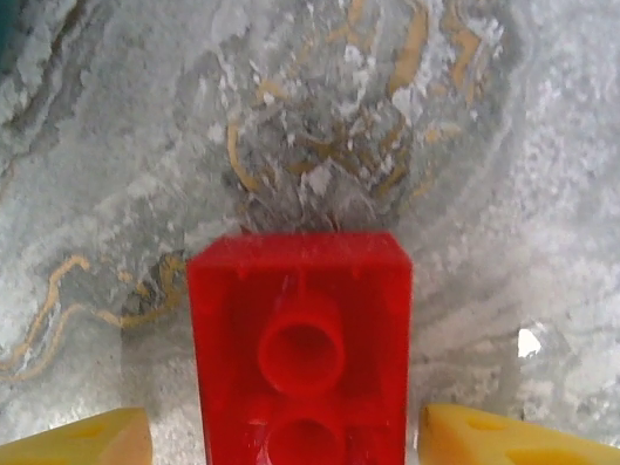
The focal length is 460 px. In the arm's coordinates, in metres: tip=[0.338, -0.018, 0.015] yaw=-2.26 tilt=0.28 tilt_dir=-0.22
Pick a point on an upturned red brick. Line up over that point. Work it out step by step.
Upturned red brick: pixel (300, 357)
Spot straight below the gripper: (284, 425)
Error right in the image ≈ 0.005 m
Error up in the image ≈ 0.024 m
Image right, in the arm's axes = (cos(yaw), sin(yaw)) = (cos(-2.26), sin(-2.26)) = (-0.636, -0.772)
Image up, in the arm's axes = (-sin(yaw), cos(yaw)) = (0.772, -0.636)
Move = error right · image right + error up · image up = 0.005 · (-0.636, -0.772) + 0.024 · (0.772, -0.636) = (0.015, -0.019) m
Goal = tip + move = (0.338, -0.018) + (0.015, -0.019) = (0.353, -0.037) m
Distance to move = √(0.015² + (-0.019)²) = 0.024 m
Lined up to begin with (within 0.02 m)? 0.024 ≥ 0.02, so no
